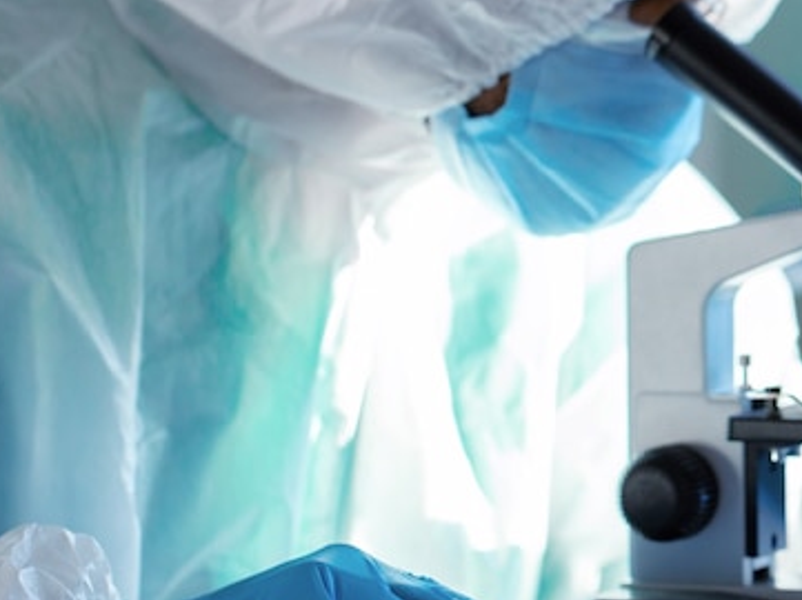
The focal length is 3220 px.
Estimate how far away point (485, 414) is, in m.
1.531
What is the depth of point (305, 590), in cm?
110.6
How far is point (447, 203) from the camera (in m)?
1.531
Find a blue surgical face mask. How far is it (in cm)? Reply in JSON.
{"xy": [574, 138], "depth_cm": 142.7}
